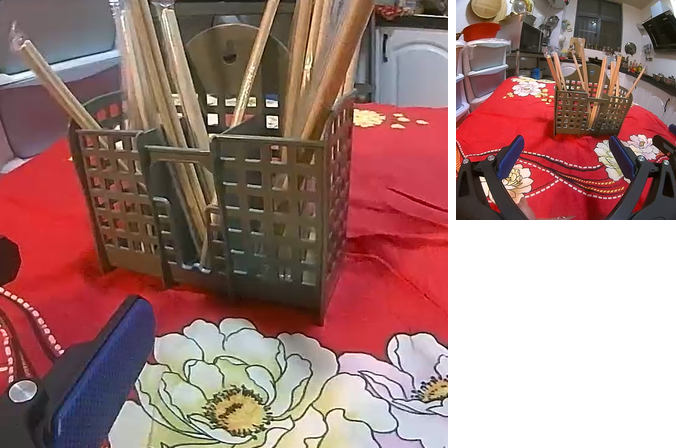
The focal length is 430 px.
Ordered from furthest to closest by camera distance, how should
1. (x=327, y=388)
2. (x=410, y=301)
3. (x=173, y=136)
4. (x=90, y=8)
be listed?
(x=90, y=8), (x=173, y=136), (x=410, y=301), (x=327, y=388)

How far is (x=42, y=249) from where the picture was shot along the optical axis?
0.34 metres

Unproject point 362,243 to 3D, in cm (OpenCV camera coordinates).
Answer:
(9.8, 1.5, 29.1)

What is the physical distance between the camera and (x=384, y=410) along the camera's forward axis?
6.86 inches

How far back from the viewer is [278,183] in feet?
0.71

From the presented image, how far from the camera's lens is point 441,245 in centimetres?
26.8

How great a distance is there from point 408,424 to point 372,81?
181.1 cm

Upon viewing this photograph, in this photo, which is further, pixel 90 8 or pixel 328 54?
pixel 90 8

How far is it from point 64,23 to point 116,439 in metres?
0.75

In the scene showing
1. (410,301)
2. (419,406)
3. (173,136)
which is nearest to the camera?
(419,406)

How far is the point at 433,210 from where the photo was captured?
1.022 ft

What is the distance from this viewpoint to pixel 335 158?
0.22 meters

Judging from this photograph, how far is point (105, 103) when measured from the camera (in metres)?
0.29

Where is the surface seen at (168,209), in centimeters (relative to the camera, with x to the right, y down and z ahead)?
(-3.5, -0.9, 25.9)

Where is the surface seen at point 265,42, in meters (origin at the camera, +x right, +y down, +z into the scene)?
(0.023, -0.114, 0.250)

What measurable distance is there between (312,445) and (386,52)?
1821mm

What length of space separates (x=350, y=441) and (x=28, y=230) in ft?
1.09

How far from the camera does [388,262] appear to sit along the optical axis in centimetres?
27.1

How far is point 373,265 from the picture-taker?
0.27 meters

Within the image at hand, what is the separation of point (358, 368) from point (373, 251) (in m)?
0.11

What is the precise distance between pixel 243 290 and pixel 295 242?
0.176 ft

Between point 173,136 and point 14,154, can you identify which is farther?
point 14,154

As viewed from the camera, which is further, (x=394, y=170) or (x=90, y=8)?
(x=90, y=8)
